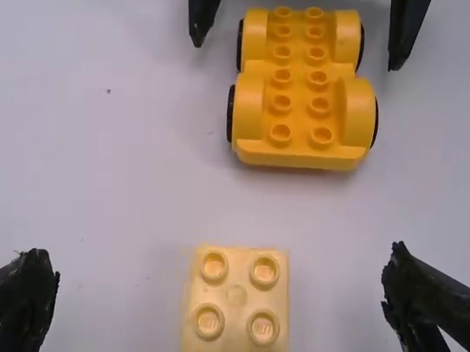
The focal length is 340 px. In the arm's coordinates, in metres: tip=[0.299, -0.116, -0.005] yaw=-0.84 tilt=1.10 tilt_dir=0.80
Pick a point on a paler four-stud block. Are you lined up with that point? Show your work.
Paler four-stud block: pixel (236, 304)
Spot straight below the gripper: (222, 282)
Error right in the picture ≈ 0.004 m
Error up in the picture ≈ -0.006 m
Picture right, in the arm's axes = (cos(yaw), sin(yaw)) = (cos(-0.84), sin(-0.84)) = (0.667, -0.745)
Picture up, in the arm's axes = (-sin(yaw), cos(yaw)) = (0.745, 0.667)
Move = error right × picture right + error up × picture up = 0.004 × (0.667, -0.745) + (-0.006) × (0.745, 0.667) = (-0.002, -0.007) m
Target = tip + move = (0.299, -0.116) + (-0.002, -0.007) = (0.297, -0.123) m
Distance to move = √((-0.002)² + (-0.007)²) = 0.007 m
Lined up (within 0.02 m)? 0.007 < 0.02, so yes
